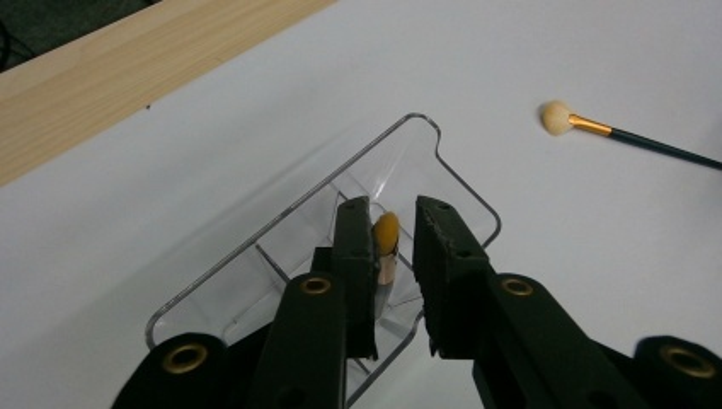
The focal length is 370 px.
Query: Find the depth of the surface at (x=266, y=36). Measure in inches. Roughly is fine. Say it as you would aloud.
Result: Twelve inches
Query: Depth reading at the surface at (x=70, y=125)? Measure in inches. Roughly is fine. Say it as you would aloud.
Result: Ten inches
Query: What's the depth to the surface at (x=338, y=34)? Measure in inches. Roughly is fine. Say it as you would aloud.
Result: Eleven inches
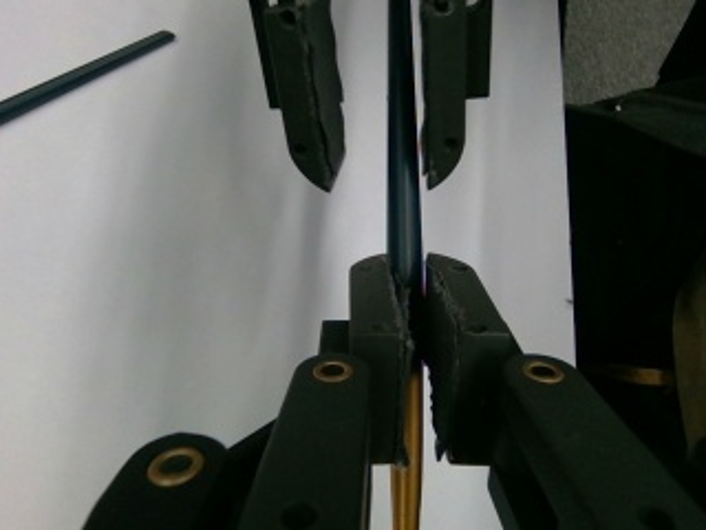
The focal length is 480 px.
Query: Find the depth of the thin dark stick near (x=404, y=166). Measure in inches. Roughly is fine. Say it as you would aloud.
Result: Four inches
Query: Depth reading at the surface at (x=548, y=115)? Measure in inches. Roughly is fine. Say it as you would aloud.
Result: Nine inches
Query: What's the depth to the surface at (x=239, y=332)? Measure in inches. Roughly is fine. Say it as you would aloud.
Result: Eight inches
